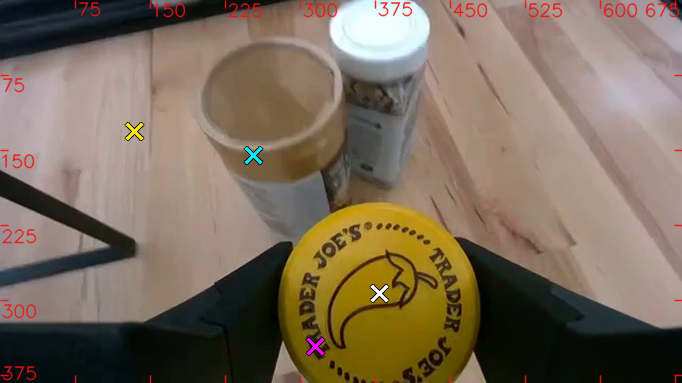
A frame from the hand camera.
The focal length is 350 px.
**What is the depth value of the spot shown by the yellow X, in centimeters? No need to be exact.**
27 cm.

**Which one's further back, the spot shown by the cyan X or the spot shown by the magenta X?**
The spot shown by the cyan X.

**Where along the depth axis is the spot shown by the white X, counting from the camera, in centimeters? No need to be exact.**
8 cm.

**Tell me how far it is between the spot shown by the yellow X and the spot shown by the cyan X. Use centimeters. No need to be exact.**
20 cm.

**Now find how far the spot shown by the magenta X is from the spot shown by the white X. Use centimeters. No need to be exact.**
2 cm.

